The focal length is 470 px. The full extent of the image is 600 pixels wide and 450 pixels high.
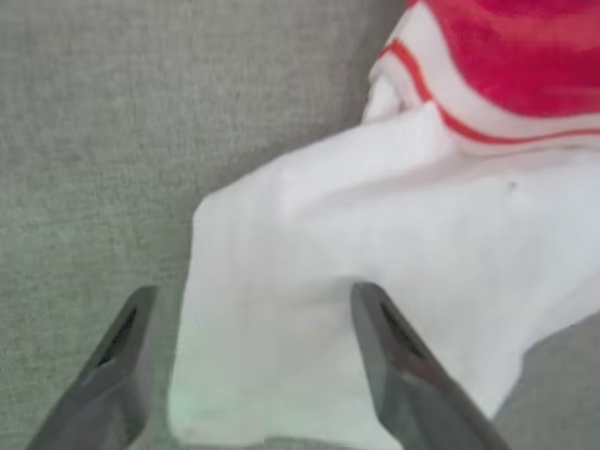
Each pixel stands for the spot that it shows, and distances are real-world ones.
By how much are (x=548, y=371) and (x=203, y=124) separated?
0.14 m

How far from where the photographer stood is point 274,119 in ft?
0.43

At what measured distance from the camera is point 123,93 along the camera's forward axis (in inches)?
4.72

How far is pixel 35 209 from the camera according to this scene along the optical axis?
0.377 feet

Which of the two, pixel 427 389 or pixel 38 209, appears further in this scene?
pixel 38 209

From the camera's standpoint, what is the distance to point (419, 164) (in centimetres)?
11.6

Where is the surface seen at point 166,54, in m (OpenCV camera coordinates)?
(-0.035, -0.046, 0.123)

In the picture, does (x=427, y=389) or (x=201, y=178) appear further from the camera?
(x=201, y=178)

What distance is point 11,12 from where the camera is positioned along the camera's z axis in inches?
4.46

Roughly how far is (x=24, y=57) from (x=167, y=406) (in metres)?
0.10

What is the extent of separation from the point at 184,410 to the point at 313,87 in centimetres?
9.6

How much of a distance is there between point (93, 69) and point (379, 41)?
3.14 inches

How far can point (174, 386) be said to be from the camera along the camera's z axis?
123 mm

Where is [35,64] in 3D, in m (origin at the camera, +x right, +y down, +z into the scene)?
(-0.068, -0.041, 0.114)

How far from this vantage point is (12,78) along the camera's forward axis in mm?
113

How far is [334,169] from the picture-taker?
0.11 m

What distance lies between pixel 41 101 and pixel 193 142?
4.0 cm

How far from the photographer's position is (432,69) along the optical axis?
12.1cm

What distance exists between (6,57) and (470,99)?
118 millimetres

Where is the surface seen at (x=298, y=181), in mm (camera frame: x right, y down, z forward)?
(-1, -10, 108)
